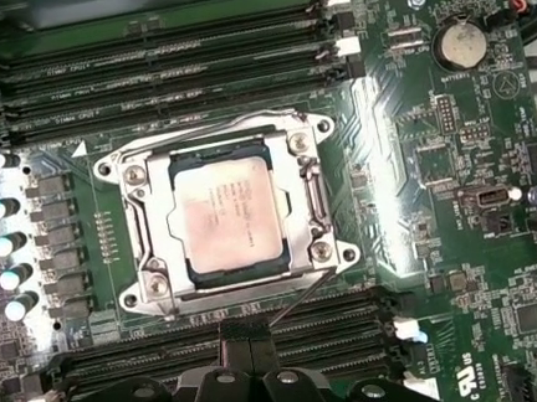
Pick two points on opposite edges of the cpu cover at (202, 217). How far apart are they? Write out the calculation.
True size ≈ 8.3 cm
Endpoints: (129, 233), (325, 193)
Size in the image = √((325 − 129)² + (233 − 193)²) = 200 px
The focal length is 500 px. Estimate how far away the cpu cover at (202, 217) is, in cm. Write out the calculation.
Distance = focal length × true size ÷ size in the image = 500 × 8.3 ÷ 200 = 20.8 cm
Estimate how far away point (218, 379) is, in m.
0.106
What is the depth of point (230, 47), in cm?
20.8
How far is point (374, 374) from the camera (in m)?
0.202
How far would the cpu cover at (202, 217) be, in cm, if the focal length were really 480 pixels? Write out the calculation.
Distance = focal length × true size ÷ size in the image = 480 × 8.3 ÷ 200 = 19.9 cm
